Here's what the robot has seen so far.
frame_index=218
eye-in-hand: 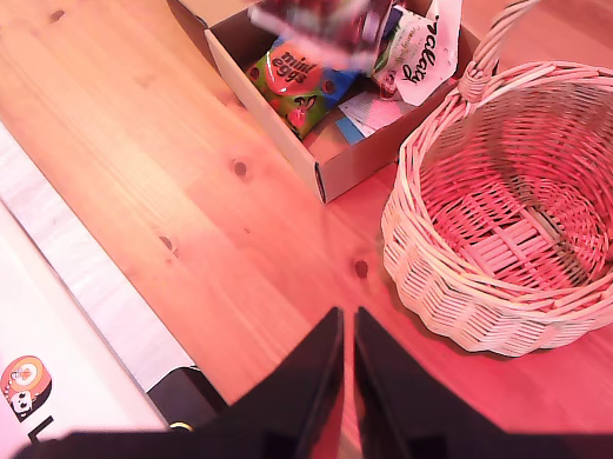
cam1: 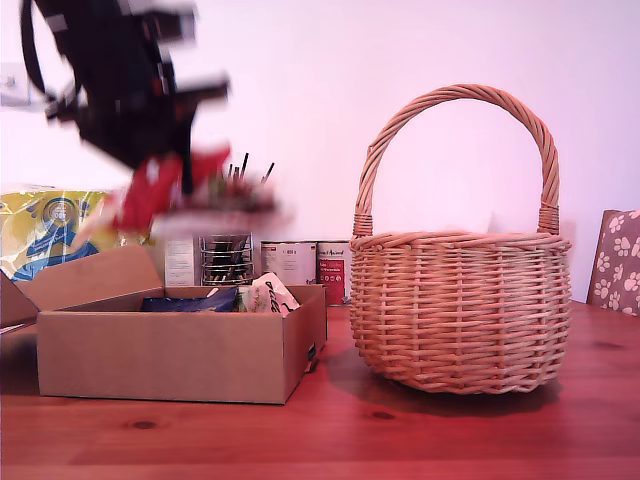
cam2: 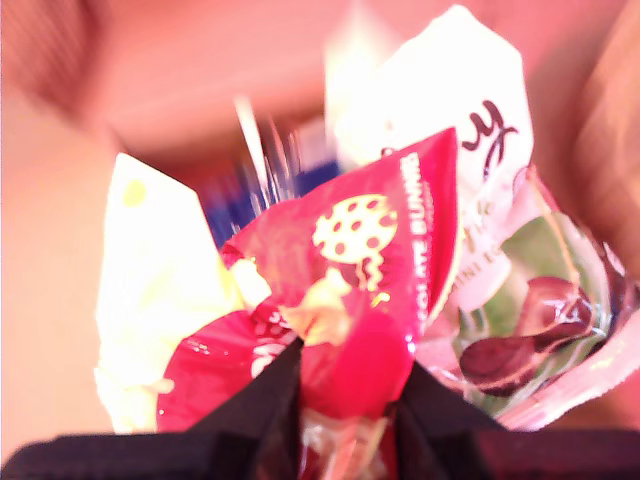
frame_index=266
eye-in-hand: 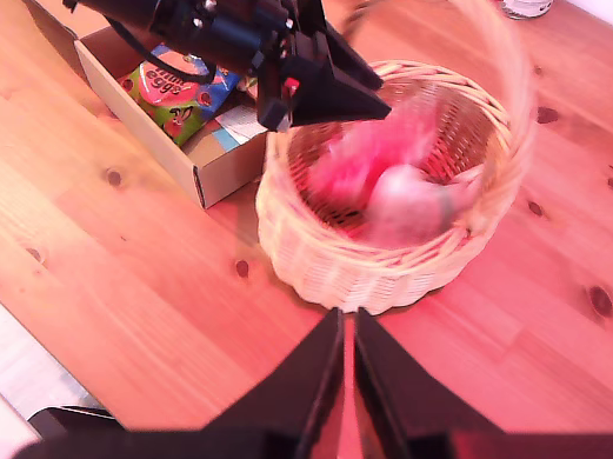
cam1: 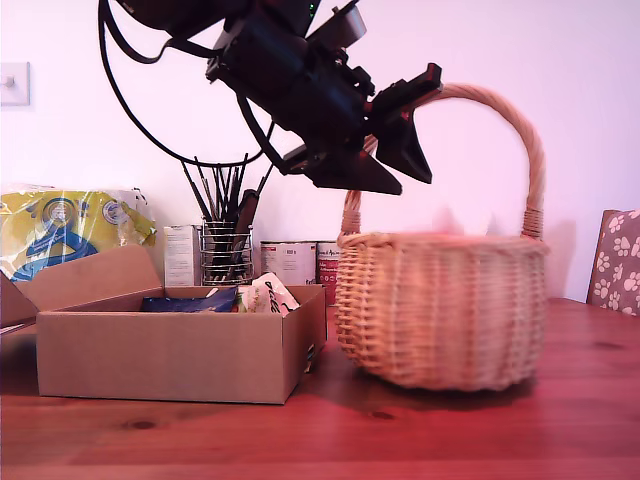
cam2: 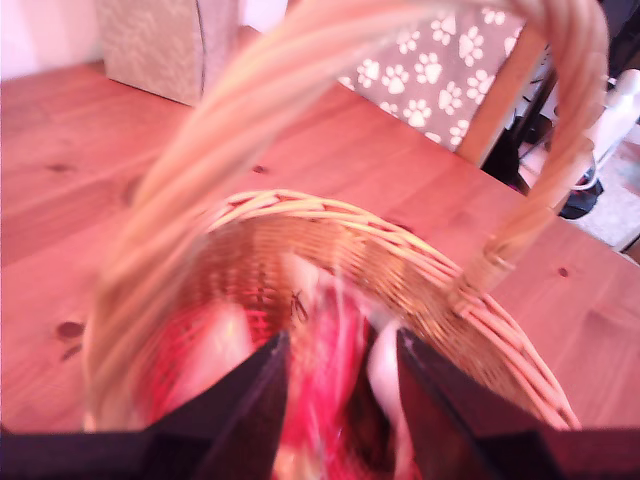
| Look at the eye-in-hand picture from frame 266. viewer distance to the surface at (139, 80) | 54.3 centimetres |
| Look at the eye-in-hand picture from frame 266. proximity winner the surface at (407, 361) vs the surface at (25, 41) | the surface at (407, 361) |
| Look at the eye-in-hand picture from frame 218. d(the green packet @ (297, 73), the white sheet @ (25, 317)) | 32.0 centimetres |
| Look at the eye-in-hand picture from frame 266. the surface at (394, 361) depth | 10.0 centimetres |
